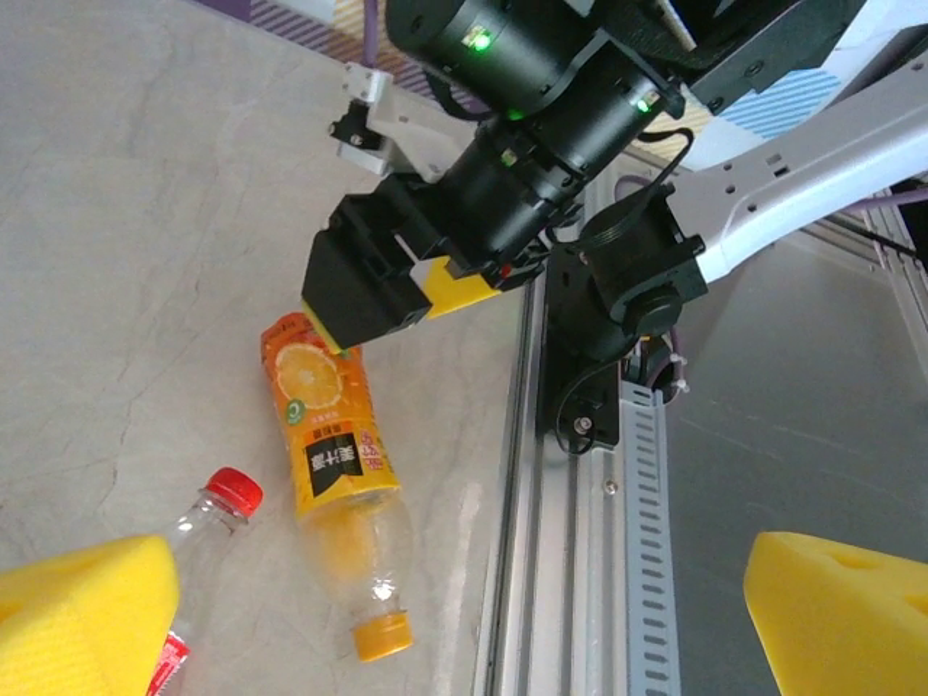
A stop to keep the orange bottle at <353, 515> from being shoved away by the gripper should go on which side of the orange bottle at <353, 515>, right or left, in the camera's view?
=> left
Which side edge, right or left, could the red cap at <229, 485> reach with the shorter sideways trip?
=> left
